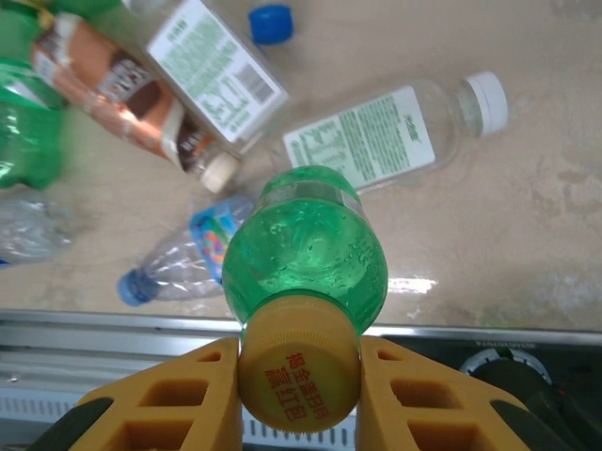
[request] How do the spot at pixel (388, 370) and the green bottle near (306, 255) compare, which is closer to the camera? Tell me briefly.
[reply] Pretty sure it's the spot at pixel (388, 370).
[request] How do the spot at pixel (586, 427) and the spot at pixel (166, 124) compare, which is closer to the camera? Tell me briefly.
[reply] Pretty sure it's the spot at pixel (586, 427).
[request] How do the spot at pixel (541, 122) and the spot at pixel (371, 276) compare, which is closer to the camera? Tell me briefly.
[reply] Pretty sure it's the spot at pixel (371, 276).
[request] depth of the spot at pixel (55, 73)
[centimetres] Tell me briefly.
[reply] Somewhere near 26 cm.
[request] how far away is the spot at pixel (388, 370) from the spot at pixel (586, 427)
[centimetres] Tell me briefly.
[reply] About 19 cm.
